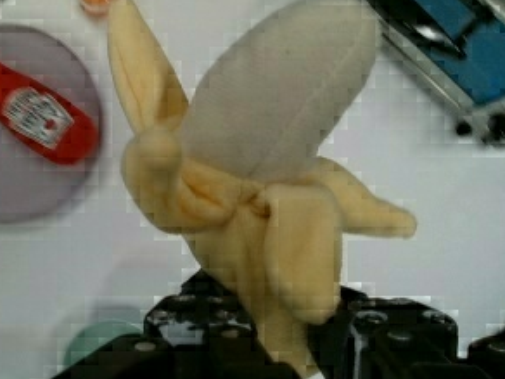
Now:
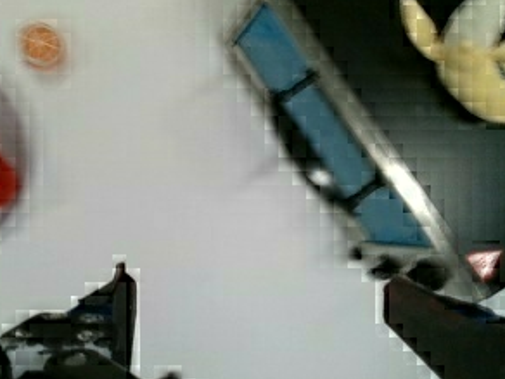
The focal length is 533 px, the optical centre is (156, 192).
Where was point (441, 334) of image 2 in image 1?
on the gripper
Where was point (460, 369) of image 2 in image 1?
on the gripper
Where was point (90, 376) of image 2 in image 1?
on the gripper
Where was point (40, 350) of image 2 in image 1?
on the gripper
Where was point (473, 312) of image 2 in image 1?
on the gripper
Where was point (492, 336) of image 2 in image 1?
on the gripper
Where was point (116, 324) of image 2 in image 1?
on the gripper
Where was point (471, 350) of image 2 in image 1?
on the gripper
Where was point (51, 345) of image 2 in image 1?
on the gripper
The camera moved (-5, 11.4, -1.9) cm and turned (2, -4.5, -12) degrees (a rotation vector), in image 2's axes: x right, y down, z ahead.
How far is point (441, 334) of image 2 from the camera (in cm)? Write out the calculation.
Match in image 1: it moves with the camera, so can't triangulate
Estimated depth ~ 14.5 cm
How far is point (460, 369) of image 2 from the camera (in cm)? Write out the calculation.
Match in image 1: it moves with the camera, so can't triangulate
Estimated depth ~ 13.7 cm
